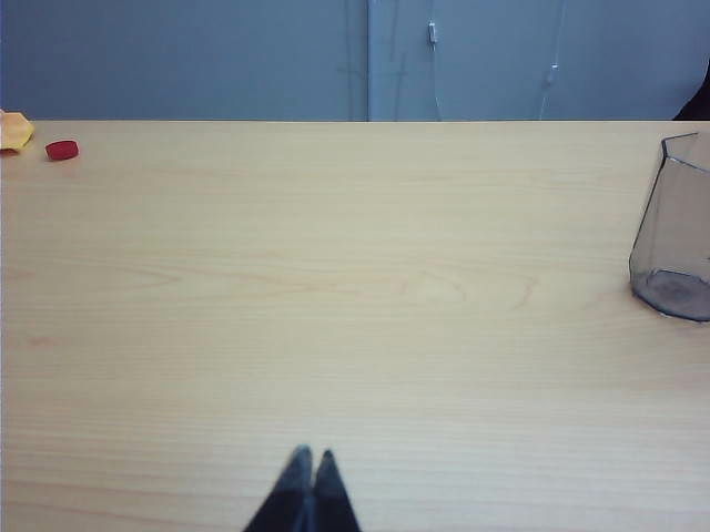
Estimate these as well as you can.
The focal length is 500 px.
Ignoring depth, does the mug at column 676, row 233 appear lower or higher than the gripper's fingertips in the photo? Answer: Higher.
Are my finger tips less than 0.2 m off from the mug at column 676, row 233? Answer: No.
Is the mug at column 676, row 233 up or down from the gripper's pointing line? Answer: Down.
